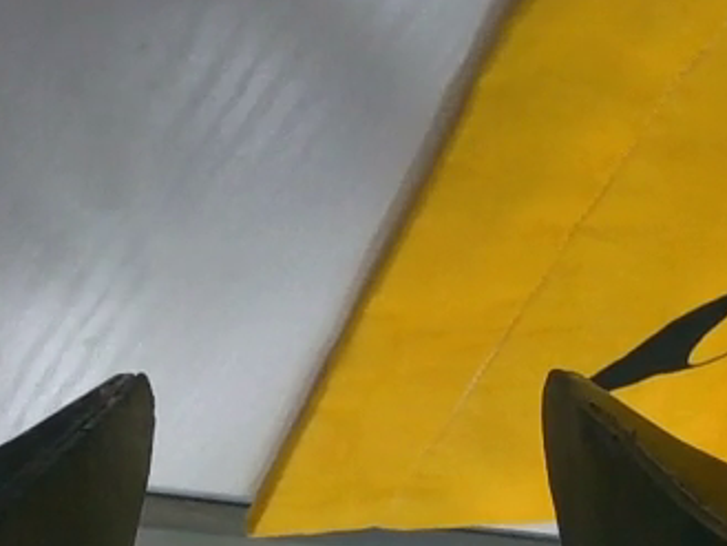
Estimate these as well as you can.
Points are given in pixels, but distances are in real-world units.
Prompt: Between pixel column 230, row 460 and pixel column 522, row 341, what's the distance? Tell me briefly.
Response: It's about 7.7cm.

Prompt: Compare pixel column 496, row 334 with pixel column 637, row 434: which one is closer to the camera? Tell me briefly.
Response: I'd say pixel column 637, row 434.

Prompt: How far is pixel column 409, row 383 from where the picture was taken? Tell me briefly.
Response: 20.8cm or so.

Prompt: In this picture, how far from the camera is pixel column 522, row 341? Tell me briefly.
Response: 21.0cm or so.

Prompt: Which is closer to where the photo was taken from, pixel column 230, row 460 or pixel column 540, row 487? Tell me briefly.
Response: Pixel column 230, row 460, I think.

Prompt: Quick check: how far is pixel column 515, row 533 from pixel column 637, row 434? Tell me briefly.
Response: My estimate is 19.4cm.

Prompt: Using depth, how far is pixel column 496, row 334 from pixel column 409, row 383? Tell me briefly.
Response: My estimate is 2.4cm.

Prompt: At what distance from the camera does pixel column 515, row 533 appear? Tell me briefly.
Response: Pixel column 515, row 533 sits about 29.3cm away.

